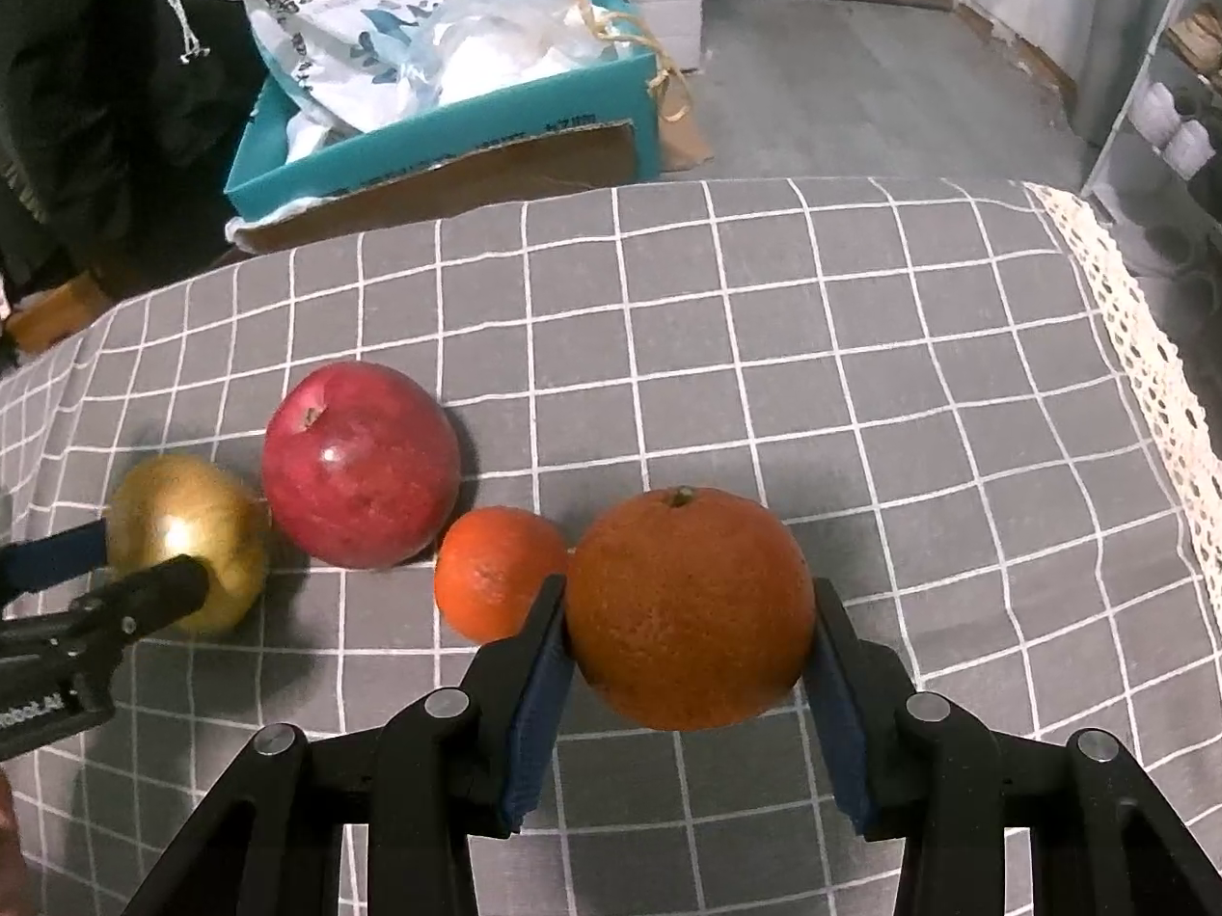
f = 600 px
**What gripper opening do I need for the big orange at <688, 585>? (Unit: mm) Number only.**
42

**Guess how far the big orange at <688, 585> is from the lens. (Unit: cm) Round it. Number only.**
9

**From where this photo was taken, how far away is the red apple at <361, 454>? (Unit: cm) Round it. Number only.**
16

